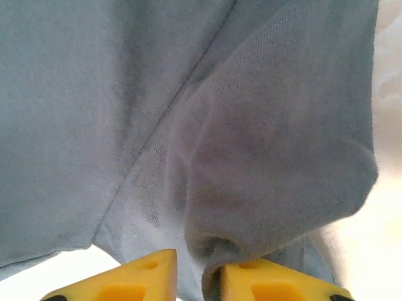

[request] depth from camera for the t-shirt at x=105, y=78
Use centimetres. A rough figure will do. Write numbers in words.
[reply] Fifteen centimetres
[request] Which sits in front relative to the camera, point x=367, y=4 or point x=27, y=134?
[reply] Point x=367, y=4
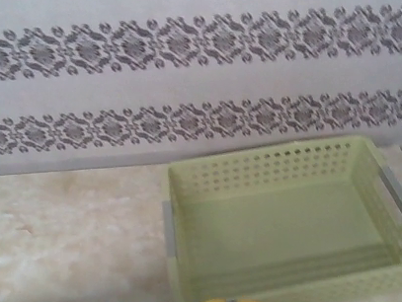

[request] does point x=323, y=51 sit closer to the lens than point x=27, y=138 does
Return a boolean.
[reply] True
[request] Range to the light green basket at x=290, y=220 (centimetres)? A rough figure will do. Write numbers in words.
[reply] Fifty-four centimetres
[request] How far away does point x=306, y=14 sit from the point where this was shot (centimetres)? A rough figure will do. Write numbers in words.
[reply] Forty-nine centimetres
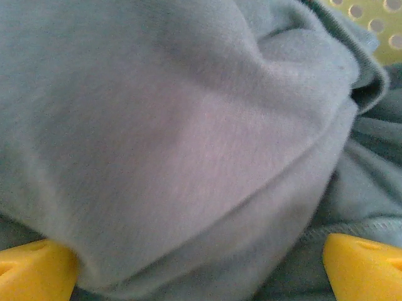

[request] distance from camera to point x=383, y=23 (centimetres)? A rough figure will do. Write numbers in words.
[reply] Sixteen centimetres
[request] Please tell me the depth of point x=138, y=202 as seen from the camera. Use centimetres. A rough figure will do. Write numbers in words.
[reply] Seven centimetres
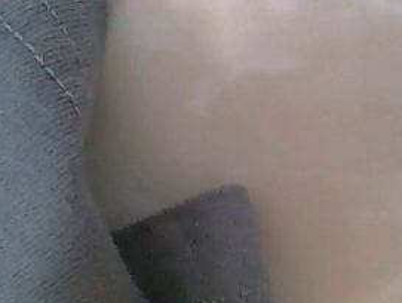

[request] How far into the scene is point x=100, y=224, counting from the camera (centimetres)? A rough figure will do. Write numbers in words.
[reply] Nine centimetres
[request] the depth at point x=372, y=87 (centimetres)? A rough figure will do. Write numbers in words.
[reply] Nine centimetres
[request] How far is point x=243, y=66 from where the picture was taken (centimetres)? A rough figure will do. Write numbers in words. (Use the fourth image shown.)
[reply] Nine centimetres
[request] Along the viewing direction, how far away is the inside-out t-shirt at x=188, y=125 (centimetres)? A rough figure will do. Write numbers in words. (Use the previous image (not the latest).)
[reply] Seven centimetres
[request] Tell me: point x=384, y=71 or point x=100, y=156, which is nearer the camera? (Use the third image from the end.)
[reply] Point x=384, y=71
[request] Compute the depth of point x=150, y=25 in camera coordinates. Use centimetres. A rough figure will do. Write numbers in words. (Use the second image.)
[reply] Fifty centimetres
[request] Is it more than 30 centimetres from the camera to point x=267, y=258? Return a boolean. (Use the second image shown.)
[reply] True
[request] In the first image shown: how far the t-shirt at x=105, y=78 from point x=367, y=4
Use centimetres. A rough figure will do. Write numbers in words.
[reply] Twelve centimetres
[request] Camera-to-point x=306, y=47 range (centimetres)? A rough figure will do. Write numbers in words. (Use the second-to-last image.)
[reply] Eight centimetres
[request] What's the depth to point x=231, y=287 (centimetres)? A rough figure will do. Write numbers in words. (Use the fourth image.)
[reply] Nine centimetres
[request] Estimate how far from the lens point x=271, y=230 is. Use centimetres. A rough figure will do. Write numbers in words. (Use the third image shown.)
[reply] Eight centimetres
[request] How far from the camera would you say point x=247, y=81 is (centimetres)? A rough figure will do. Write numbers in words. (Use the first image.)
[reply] Twelve centimetres
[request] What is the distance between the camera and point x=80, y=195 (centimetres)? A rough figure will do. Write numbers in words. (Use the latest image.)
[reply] Nine centimetres
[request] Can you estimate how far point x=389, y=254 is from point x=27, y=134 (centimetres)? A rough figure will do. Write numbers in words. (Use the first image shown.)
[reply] Nineteen centimetres
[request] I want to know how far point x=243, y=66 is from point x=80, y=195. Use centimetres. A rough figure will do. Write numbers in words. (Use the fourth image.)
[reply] Three centimetres
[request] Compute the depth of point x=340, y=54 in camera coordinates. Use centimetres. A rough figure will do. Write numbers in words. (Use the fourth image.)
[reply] Nine centimetres
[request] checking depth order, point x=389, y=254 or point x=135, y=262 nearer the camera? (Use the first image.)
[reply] Point x=135, y=262
